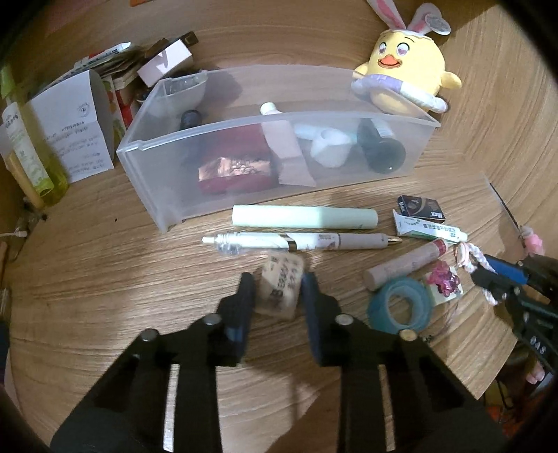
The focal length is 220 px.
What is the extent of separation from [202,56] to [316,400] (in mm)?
426

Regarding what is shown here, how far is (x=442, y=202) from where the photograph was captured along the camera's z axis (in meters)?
0.185

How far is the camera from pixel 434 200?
0.176 metres

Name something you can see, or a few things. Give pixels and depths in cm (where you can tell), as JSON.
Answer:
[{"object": "pale green tube", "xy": [303, 217], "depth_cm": 14.8}, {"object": "green bottle", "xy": [24, 150]}, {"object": "pen", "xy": [300, 241], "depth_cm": 13.9}, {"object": "clear plastic bin", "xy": [276, 139]}, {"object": "small tan eraser", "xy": [281, 288], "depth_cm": 11.9}]

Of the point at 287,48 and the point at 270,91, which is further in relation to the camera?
the point at 287,48

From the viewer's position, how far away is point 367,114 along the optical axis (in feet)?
0.406

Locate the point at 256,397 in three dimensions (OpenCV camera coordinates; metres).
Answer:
(-0.012, 0.093, 0.088)

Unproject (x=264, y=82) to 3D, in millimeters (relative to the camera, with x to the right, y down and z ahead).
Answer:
(-17, -175, 219)

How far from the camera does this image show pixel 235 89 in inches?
8.47

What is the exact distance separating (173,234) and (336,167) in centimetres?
13.7

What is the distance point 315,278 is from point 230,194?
0.275 ft

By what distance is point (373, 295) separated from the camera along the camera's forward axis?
12.7cm

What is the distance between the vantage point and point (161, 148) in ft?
0.320

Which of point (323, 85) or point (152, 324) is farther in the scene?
point (323, 85)

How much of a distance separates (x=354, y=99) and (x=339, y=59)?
0.151 m

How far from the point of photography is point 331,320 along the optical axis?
81mm

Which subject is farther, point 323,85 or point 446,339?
point 323,85

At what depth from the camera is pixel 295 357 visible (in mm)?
104
